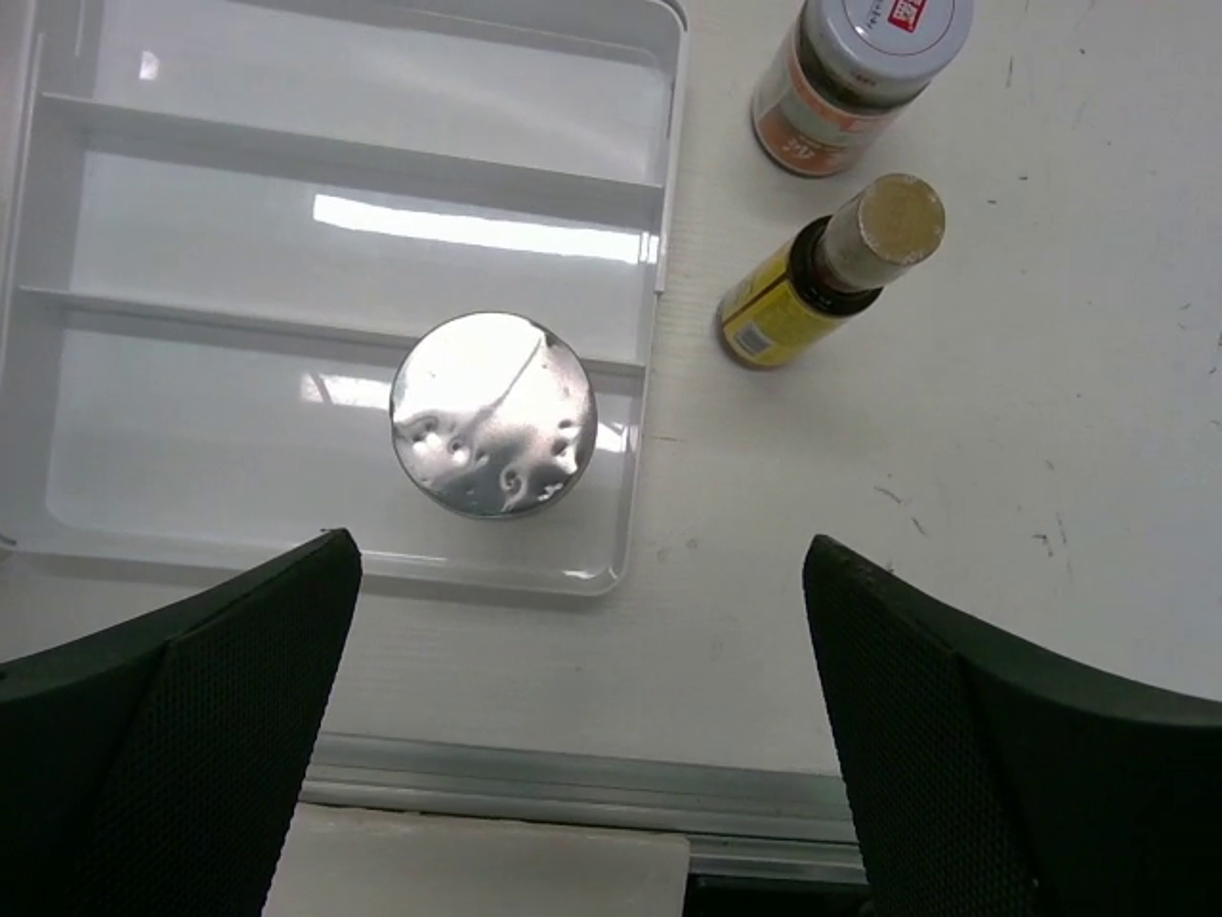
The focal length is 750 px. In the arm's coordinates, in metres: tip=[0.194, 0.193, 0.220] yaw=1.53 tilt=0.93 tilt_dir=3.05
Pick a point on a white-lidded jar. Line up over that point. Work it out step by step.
White-lidded jar: at (860, 65)
Spot straight below the gripper: (569, 522)
Gap right in the picture: about 0.107 m
Gap up in the picture: about 0.177 m
Picture right, in the arm's axes = (cos(yaw), sin(yaw)) = (cos(1.53), sin(1.53)) = (0.041, 0.999)
Picture up, in the arm's axes = (-sin(yaw), cos(yaw)) = (-0.999, 0.041)
Move = gap right * picture right + gap up * picture up = 0.107 * (0.041, 0.999) + 0.177 * (-0.999, 0.041) = (-0.172, 0.114) m
Goal = tip + move = (0.194, 0.193) + (-0.172, 0.114) = (0.022, 0.307) m
Length of the move = sqrt((-0.172)^2 + 0.114^2) = 0.206 m
Lined up before moving (within 0.02 m)? 0.206 >= 0.02, so no
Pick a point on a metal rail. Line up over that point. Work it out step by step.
Metal rail: at (575, 784)
Spot straight below the gripper: (569, 522)
Gap right in the picture: about 0.004 m
Gap up in the picture: about -0.126 m
Picture right, in the arm's axes = (cos(yaw), sin(yaw)) = (cos(1.53), sin(1.53)) = (0.041, 0.999)
Picture up, in the arm's axes = (-sin(yaw), cos(yaw)) = (-0.999, 0.041)
Move = gap right * picture right + gap up * picture up = 0.004 * (0.041, 0.999) + (-0.126) * (-0.999, 0.041) = (0.126, -0.001) m
Goal = tip + move = (0.194, 0.193) + (0.126, -0.001) = (0.320, 0.192) m
Length of the move = sqrt(0.126^2 + (-0.001)^2) = 0.126 m
Lined up before moving (within 0.02 m)? 0.126 >= 0.02, so no
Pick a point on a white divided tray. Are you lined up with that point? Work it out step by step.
White divided tray: at (365, 182)
Spot straight below the gripper: (569, 522)
Gap right in the picture: about -0.098 m
Gap up in the picture: about 0.158 m
Picture right, in the arm's axes = (cos(yaw), sin(yaw)) = (cos(1.53), sin(1.53)) = (0.041, 0.999)
Picture up, in the arm's axes = (-sin(yaw), cos(yaw)) = (-0.999, 0.041)
Move = gap right * picture right + gap up * picture up = -0.098 * (0.041, 0.999) + 0.158 * (-0.999, 0.041) = (-0.162, -0.091) m
Goal = tip + move = (0.194, 0.193) + (-0.162, -0.091) = (0.032, 0.102) m
Length of the move = sqrt((-0.162)^2 + (-0.091)^2) = 0.186 m
Lined up (within 0.02 m)? 0.186 >= 0.02, so no
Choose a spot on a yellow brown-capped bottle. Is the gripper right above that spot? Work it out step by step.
Yellow brown-capped bottle: at (825, 277)
Spot straight below the gripper: (569, 522)
Gap right in the picture: about 0.085 m
Gap up in the picture: about 0.087 m
Picture right, in the arm's axes = (cos(yaw), sin(yaw)) = (cos(1.53), sin(1.53)) = (0.041, 0.999)
Picture up, in the arm's axes = (-sin(yaw), cos(yaw)) = (-0.999, 0.041)
Move = gap right * picture right + gap up * picture up = 0.085 * (0.041, 0.999) + 0.087 * (-0.999, 0.041) = (-0.083, 0.088) m
Goal = tip + move = (0.194, 0.193) + (-0.083, 0.088) = (0.111, 0.281) m
Length of the move = sqrt((-0.083)^2 + 0.088^2) = 0.121 m
Lined up (within 0.02 m)? 0.121 >= 0.02, so no
